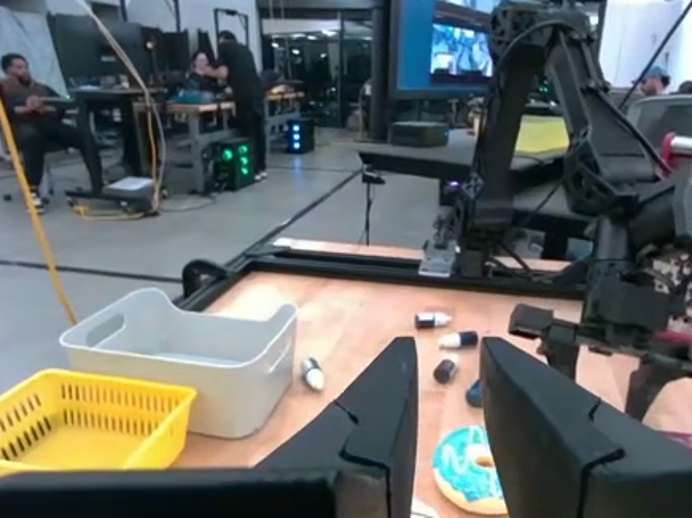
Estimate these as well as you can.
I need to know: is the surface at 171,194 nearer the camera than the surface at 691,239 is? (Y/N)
N
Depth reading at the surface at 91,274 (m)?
3.19
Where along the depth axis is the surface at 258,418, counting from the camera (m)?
0.48
